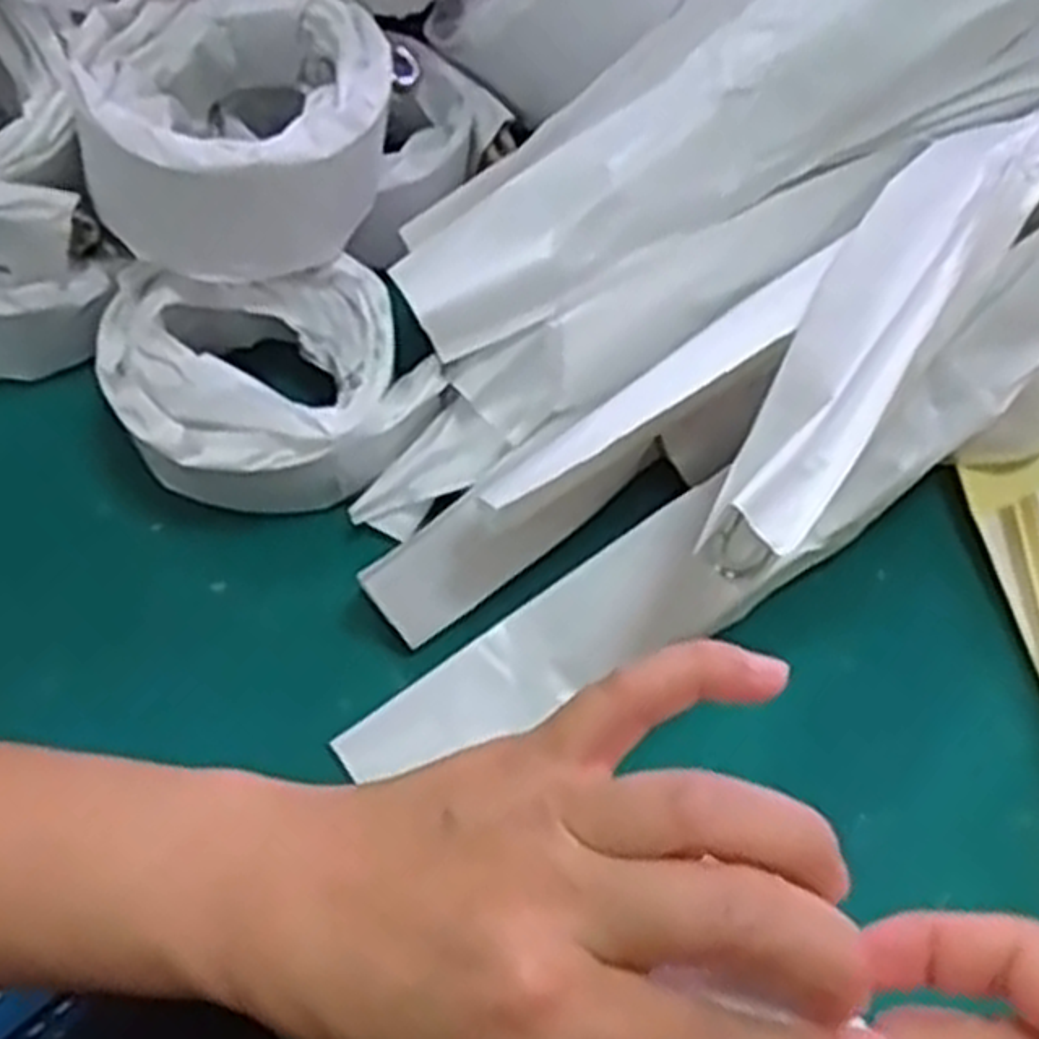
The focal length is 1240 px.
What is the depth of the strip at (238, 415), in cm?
42.2
